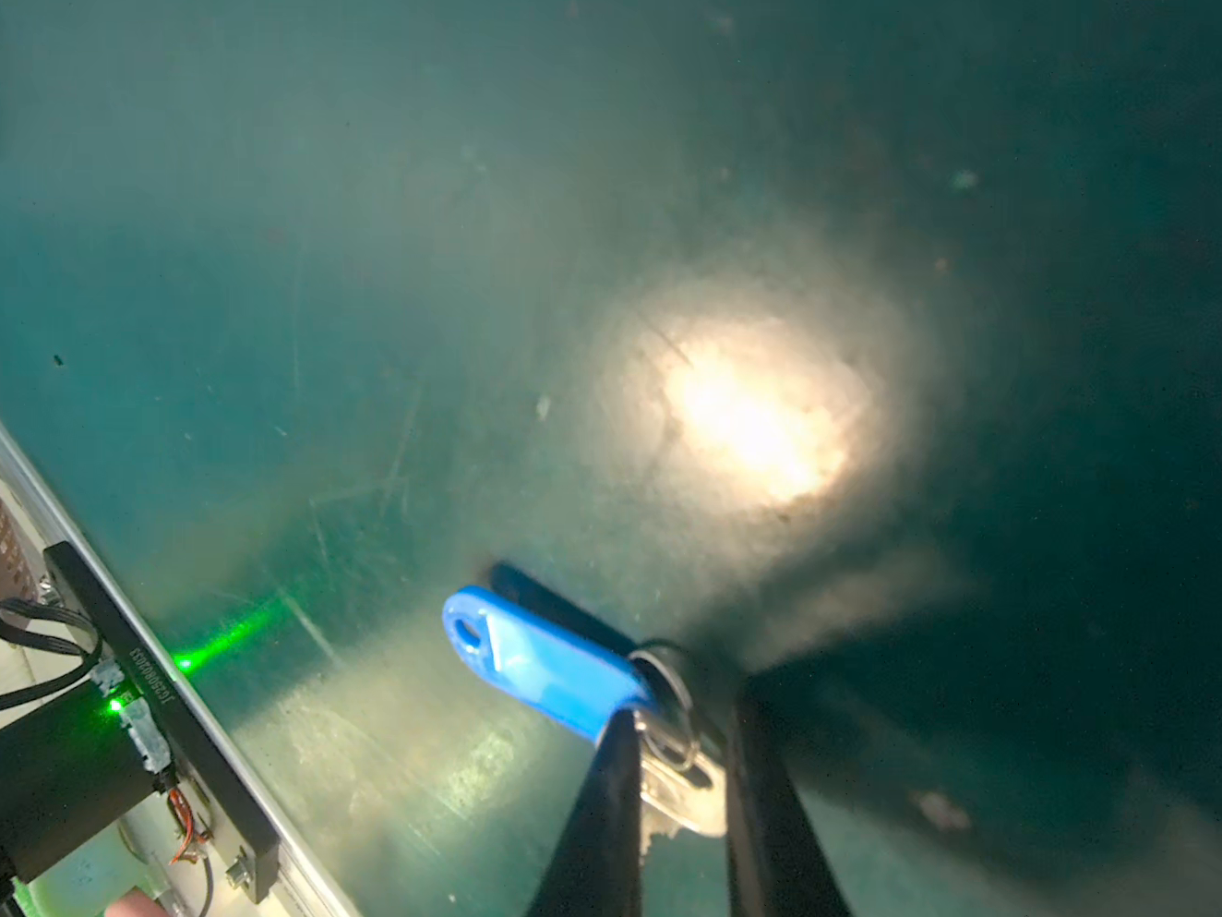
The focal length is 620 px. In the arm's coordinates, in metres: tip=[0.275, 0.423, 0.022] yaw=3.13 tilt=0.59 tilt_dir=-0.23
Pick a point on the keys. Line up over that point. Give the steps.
Keys: pixel (539, 666)
Spot straight below the gripper: (681, 711)
Gap right in the picture ≈ -0.028 m
Gap up in the picture ≈ -0.004 m
Picture right, in the arm's axes = (cos(yaw), sin(yaw)) = (cos(3.13), sin(3.13)) = (-1.000, 0.012)
Picture up, in the arm's axes = (-sin(yaw), cos(yaw)) = (-0.012, -1.000)
Move = gap right × picture right + gap up × picture up = -0.028 × (-1.000, 0.012) + (-0.004) × (-0.012, -1.000) = (0.028, 0.004) m
Goal = tip + move = (0.275, 0.423) + (0.028, 0.004) = (0.303, 0.427) m
Length of the move = √(0.028² + 0.004²) = 0.028 m
Lined up before moving (within 0.02 m)? 0.028 ≥ 0.02, so no
